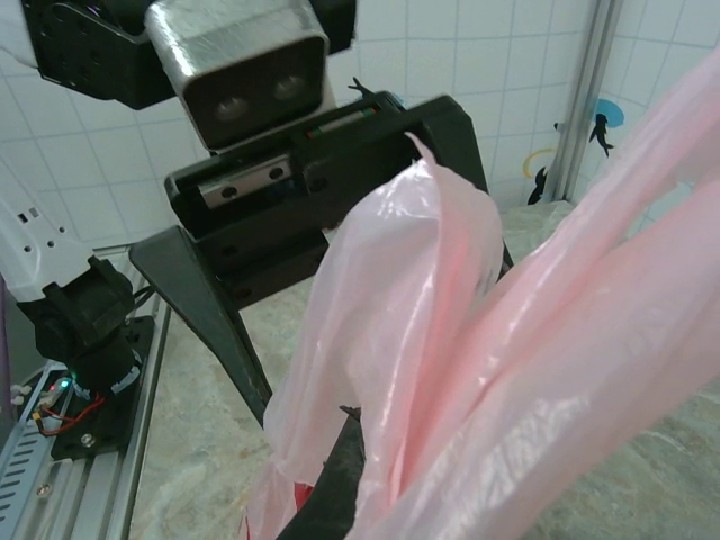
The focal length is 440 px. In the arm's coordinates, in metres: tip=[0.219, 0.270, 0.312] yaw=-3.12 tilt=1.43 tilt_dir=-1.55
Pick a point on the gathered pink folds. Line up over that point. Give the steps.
Gathered pink folds: at (451, 338)
Spot straight below the gripper: (373, 431)
Offset right in the image ≈ 0.017 m
Offset up in the image ≈ 0.009 m
Image right, in the arm's axes = (cos(yaw), sin(yaw)) = (cos(-3.12), sin(-3.12)) = (-1.000, -0.022)
Image up, in the arm's axes = (-sin(yaw), cos(yaw)) = (0.022, -1.000)
Move = offset right · image right + offset up · image up = 0.017 · (-1.000, -0.022) + 0.009 · (0.022, -1.000) = (-0.017, -0.009) m
Target = tip + move = (0.219, 0.270) + (-0.017, -0.009) = (0.202, 0.261) m
Distance to move = √((-0.017)² + (-0.009)²) = 0.019 m
Already lined up (within 0.02 m)? 0.019 < 0.02, so yes
